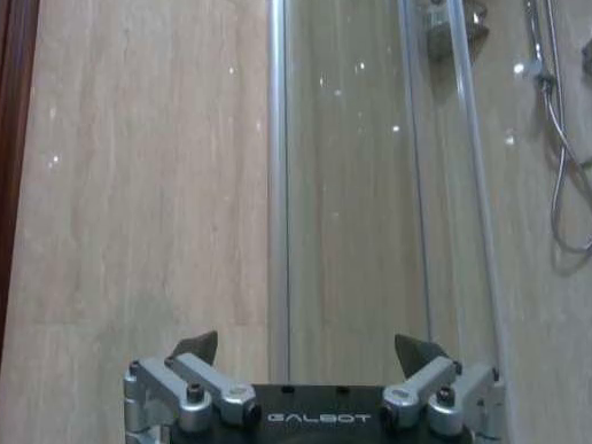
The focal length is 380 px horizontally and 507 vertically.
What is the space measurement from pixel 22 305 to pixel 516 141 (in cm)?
142.6

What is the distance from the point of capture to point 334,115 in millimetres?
800

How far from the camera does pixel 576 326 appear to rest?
1.111 m

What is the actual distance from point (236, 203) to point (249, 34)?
0.337 meters

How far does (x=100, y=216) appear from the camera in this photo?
0.657m

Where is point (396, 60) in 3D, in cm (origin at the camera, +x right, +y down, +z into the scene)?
(18.6, -22.5, 69.0)

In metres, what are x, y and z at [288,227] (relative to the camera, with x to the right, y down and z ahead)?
(-0.016, 0.008, 0.864)

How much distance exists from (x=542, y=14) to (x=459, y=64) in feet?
3.024

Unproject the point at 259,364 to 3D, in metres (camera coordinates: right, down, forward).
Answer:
(-0.078, 0.229, 0.812)

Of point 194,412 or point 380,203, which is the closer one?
point 194,412

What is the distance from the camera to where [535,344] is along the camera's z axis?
1181 millimetres

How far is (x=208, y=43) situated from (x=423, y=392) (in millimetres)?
840

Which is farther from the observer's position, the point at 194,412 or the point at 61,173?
the point at 61,173

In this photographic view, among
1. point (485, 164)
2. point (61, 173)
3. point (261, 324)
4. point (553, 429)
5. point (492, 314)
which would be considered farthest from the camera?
point (485, 164)

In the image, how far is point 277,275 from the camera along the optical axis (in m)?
0.844

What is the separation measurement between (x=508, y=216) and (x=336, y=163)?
0.824 metres

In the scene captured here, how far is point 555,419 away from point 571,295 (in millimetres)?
280

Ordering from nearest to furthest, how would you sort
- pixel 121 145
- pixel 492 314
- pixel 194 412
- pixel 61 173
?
1. pixel 194 412
2. pixel 492 314
3. pixel 61 173
4. pixel 121 145

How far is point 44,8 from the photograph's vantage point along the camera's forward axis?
647 millimetres

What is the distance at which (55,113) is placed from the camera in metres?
0.635

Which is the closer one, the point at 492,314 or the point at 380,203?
the point at 492,314

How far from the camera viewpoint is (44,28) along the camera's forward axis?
2.107ft

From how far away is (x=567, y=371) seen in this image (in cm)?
111.1
